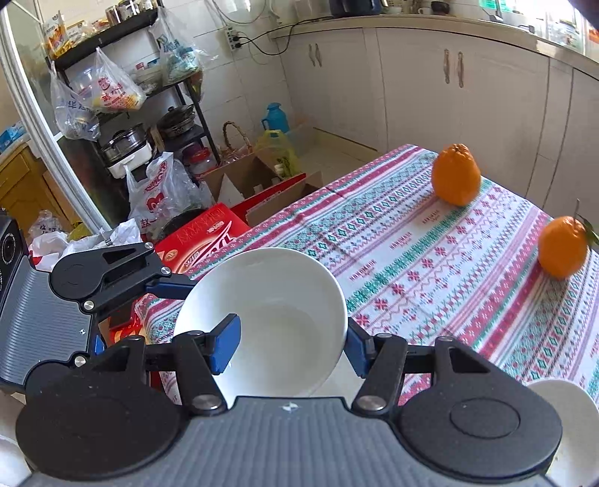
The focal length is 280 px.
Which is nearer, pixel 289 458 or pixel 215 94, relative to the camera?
pixel 289 458

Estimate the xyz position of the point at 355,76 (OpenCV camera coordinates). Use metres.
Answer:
(0.329, -0.908, 1.167)

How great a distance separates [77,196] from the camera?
0.768 meters

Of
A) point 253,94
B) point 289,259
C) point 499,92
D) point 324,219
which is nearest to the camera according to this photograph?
point 289,259

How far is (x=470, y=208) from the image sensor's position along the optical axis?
36.2 cm

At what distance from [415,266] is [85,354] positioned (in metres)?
0.339

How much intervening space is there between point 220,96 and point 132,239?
3.873ft

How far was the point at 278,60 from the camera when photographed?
1.512 meters

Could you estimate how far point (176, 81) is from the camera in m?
1.019

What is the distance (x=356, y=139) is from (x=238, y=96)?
790 millimetres

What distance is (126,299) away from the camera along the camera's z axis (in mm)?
164

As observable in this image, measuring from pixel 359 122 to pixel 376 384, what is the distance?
61.35 inches

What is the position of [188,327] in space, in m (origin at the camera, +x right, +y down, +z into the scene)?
(-0.061, 0.043, 0.157)

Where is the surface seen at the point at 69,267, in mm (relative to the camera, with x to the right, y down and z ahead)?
(-155, 7, 151)

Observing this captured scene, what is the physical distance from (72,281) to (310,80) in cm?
173.3

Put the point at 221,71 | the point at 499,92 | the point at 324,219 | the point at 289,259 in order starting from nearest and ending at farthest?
the point at 289,259 → the point at 324,219 → the point at 499,92 → the point at 221,71

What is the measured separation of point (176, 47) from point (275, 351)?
1.299 meters

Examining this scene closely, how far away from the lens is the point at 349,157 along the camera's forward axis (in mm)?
1598

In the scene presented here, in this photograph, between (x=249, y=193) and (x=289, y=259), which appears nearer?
(x=289, y=259)

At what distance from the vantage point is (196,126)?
1.375 metres

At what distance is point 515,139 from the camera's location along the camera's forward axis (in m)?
0.677

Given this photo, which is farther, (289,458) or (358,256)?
(358,256)

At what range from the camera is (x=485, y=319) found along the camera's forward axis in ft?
0.815
